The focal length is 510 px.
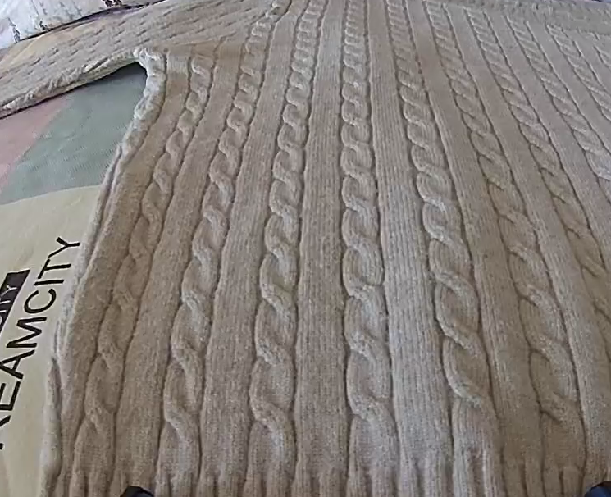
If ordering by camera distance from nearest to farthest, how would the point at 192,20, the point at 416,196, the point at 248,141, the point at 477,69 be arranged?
the point at 416,196 < the point at 248,141 < the point at 477,69 < the point at 192,20

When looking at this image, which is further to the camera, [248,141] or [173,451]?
[248,141]

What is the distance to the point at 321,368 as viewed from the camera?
0.409 ft

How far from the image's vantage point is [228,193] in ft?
0.587

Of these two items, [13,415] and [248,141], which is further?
[248,141]

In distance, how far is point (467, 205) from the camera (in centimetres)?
16.1

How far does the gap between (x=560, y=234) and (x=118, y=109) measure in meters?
0.230

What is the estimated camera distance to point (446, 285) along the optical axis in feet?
0.451

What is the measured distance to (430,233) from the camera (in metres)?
0.154

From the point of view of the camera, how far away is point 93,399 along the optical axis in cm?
12.2

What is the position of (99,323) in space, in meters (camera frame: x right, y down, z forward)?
(-0.062, 0.020, 0.140)

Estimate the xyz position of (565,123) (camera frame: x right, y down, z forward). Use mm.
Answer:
(116, -63, 207)

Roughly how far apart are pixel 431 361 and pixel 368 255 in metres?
0.041

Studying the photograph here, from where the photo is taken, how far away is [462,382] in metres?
0.114

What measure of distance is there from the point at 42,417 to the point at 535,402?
138 millimetres

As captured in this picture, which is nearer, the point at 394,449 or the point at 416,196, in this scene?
the point at 394,449

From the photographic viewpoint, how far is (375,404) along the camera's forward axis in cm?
11.4

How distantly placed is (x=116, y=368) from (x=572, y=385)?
12.2cm

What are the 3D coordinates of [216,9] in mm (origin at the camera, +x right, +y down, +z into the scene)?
(-72, -186, 355)

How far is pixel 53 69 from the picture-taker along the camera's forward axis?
33.4 cm

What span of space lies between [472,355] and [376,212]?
6.1 centimetres

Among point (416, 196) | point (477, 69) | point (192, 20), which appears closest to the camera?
point (416, 196)

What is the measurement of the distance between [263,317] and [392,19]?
264 millimetres
